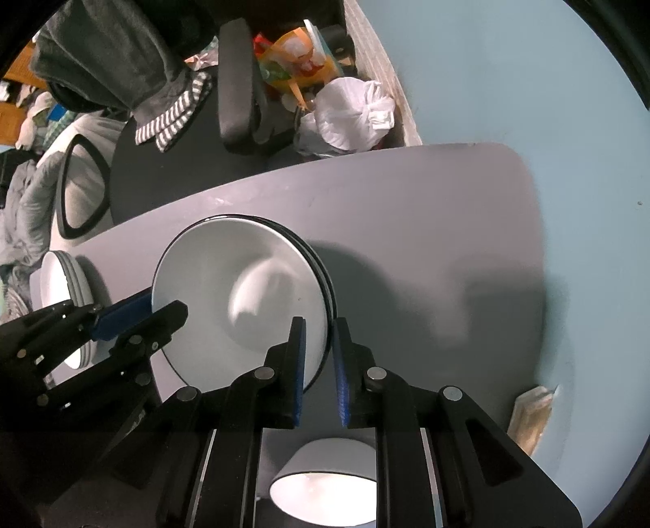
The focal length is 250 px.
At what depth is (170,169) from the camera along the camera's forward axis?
1.478 ft

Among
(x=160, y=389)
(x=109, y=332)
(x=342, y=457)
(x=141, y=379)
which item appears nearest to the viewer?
(x=141, y=379)

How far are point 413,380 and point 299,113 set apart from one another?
0.67 meters

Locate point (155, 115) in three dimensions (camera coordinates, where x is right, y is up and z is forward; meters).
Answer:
(-0.378, 0.353, 0.425)

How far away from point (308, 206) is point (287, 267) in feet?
0.17

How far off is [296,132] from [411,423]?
0.69 m

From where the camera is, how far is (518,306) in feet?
0.52

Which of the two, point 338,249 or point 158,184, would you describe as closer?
point 338,249

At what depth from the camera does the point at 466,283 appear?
167 mm

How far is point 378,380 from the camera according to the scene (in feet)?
0.24

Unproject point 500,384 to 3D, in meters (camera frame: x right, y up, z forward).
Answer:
(0.172, -0.113, 0.166)

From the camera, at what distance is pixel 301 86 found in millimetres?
576

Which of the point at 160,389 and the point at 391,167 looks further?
the point at 160,389

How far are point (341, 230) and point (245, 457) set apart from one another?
0.16 m

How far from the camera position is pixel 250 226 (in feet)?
0.42

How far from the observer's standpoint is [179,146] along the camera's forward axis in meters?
0.44

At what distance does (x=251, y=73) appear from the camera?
9.40 inches

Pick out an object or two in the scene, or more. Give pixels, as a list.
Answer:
- white bowl [322, 483]
- tan packet [532, 414]
